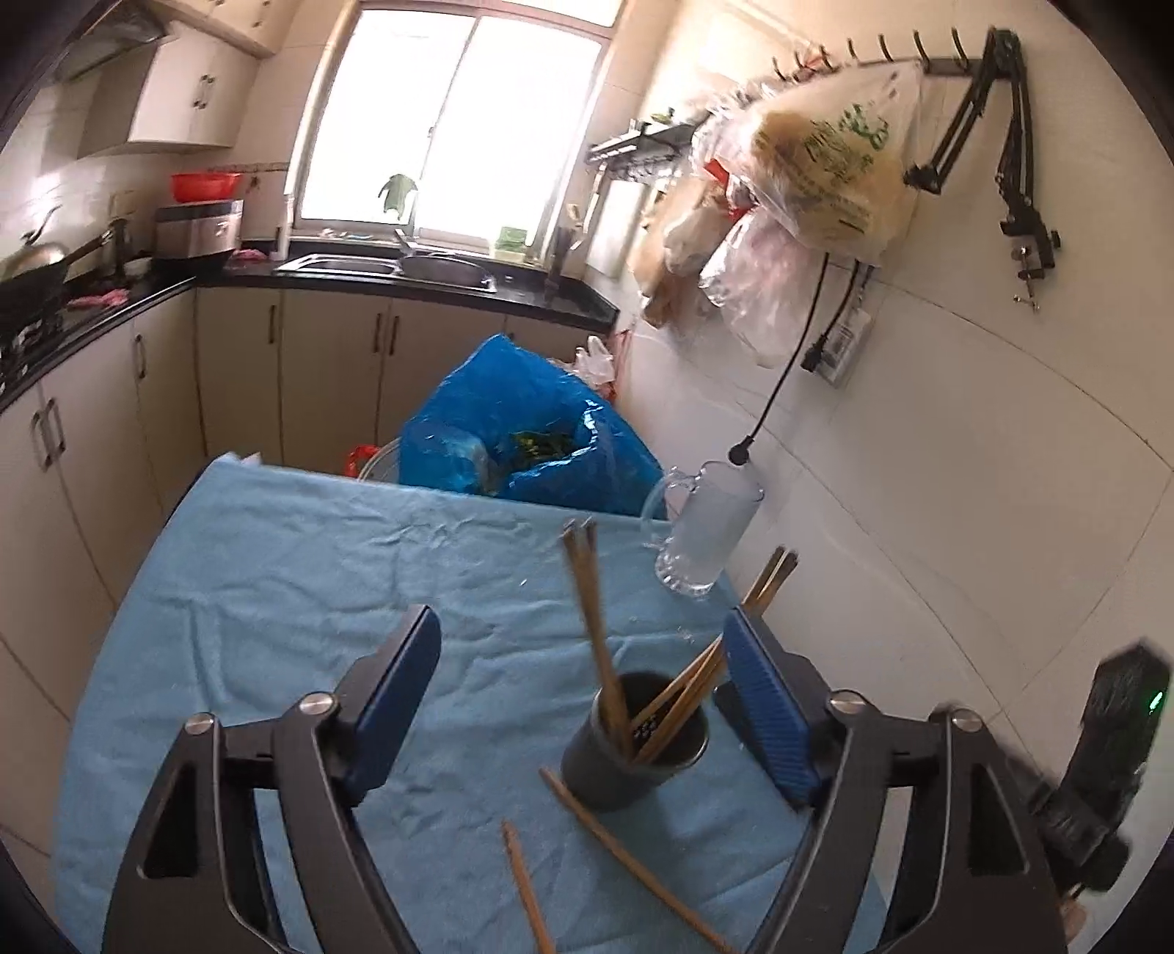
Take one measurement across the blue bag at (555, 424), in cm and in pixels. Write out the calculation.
Actual size ≈ 38.4 cm
Endpoints: (423, 405), (638, 436)
Apparent size = √((638 − 423)² + (436 − 405)²) = 217 px
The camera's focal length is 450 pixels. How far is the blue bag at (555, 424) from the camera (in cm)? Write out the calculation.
Depth = focal length × actual size / apparent size = 450 × 38.4 / 217 = 79.6 cm
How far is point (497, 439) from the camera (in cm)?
80.4
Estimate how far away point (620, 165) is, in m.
1.339
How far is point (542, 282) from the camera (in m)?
1.728
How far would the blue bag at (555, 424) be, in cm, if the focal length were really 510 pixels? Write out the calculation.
Depth = focal length × actual size / apparent size = 510 × 38.4 / 217 = 90.2 cm
